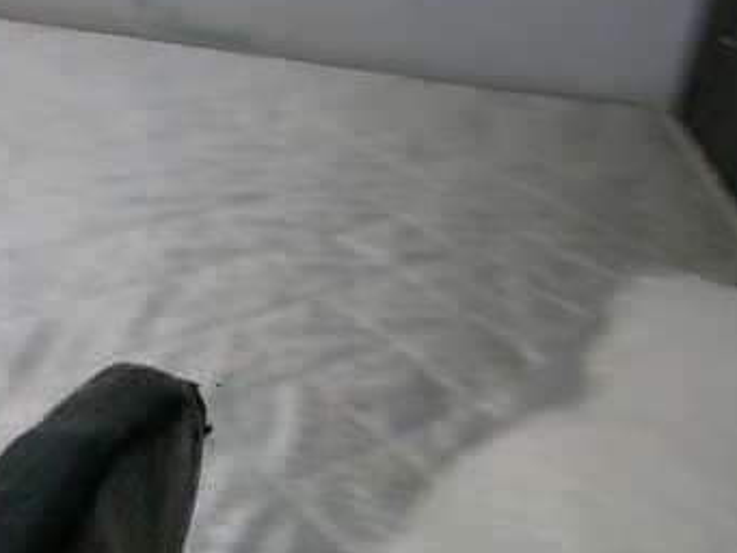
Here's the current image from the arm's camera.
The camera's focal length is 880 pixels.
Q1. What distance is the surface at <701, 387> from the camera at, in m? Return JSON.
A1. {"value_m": 0.484}

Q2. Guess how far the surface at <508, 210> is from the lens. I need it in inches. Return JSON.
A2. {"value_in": 39.7}

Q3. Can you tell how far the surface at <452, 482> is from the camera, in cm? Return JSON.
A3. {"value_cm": 46.1}

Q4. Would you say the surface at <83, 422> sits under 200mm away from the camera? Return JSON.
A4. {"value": true}

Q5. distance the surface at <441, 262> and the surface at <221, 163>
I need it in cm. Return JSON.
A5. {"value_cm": 30.7}

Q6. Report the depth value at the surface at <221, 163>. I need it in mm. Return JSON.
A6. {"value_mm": 1039}

